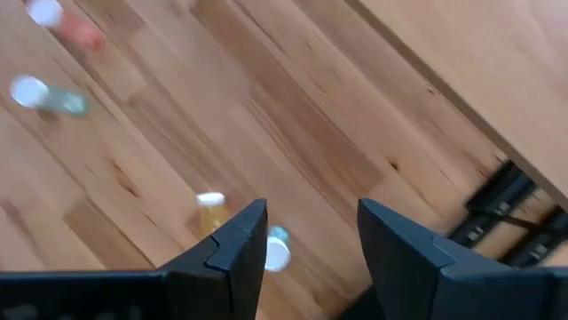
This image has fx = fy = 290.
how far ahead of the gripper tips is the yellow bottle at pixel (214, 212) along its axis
18.3 cm
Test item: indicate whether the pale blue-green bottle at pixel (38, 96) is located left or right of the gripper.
left
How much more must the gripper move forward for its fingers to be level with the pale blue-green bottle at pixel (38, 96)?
17.1 cm
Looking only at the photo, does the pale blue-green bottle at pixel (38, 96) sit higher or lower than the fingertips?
higher
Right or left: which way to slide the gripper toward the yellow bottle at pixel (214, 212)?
left
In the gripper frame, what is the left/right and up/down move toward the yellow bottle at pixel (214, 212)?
left by 9.5 cm, down by 11.1 cm
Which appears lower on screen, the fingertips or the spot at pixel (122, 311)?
the spot at pixel (122, 311)
